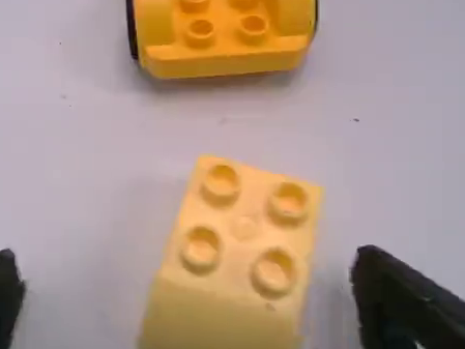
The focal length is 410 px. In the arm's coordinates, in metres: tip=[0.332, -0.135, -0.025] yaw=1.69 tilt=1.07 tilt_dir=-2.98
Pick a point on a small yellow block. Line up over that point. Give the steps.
Small yellow block: pixel (236, 270)
Spot straight below the gripper: (188, 270)
Error right in the picture ≈ 0.011 m
Error up in the picture ≈ -0.004 m
Picture right, in the arm's axes = (cos(yaw), sin(yaw)) = (cos(1.69), sin(1.69)) = (-0.119, 0.993)
Picture up, in the arm's axes = (-sin(yaw), cos(yaw)) = (-0.993, -0.119)
Move = error right * picture right + error up * picture up = 0.011 * (-0.119, 0.993) + (-0.004) * (-0.993, -0.119) = (0.003, 0.011) m
Goal = tip + move = (0.332, -0.135) + (0.003, 0.011) = (0.335, -0.124) m
Distance to move = sqrt(0.003^2 + 0.011^2) = 0.011 m
Already lined up (within 0.02 m)? 0.011 < 0.02, so yes
